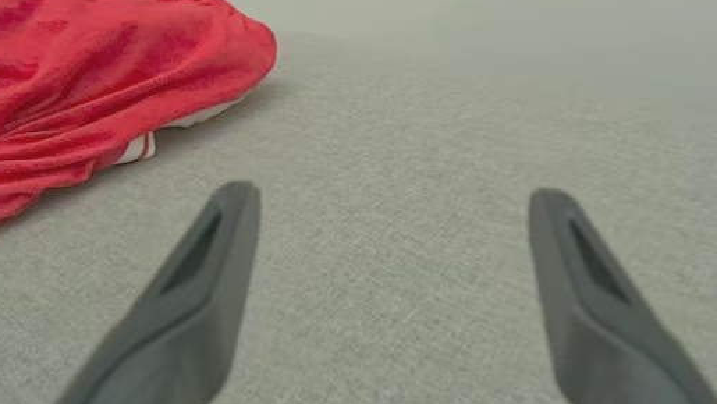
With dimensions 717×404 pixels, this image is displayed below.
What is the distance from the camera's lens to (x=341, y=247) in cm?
29.1

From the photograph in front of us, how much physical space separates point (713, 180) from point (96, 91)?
0.308 metres

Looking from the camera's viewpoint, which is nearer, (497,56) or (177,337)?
(177,337)

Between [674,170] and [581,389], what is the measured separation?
0.853ft

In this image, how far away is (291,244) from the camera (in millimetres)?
298

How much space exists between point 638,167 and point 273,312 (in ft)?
0.596

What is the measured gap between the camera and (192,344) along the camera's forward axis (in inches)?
3.22

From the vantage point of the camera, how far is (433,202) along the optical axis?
30.8 centimetres

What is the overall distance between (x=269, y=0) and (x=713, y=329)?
2.959ft

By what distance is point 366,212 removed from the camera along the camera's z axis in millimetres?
310

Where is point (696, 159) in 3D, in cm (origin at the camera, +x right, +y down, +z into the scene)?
(16.3, -2.1, 31.8)

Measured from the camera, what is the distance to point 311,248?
293 millimetres

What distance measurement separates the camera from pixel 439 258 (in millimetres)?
275

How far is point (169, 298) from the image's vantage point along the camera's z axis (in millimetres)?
85

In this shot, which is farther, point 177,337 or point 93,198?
point 93,198

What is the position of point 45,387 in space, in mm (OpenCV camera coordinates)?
(-114, 67, 257)

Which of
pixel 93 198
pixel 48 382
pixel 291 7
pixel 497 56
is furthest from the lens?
pixel 291 7

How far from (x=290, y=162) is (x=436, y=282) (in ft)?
0.413

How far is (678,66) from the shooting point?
0.633m

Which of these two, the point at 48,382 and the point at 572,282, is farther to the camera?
the point at 48,382

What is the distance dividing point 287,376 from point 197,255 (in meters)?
0.155

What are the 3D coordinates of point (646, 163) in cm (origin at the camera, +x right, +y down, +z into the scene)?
(13.8, -1.9, 31.9)

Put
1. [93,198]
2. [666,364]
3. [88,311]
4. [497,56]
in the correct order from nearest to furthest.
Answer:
[666,364], [88,311], [93,198], [497,56]
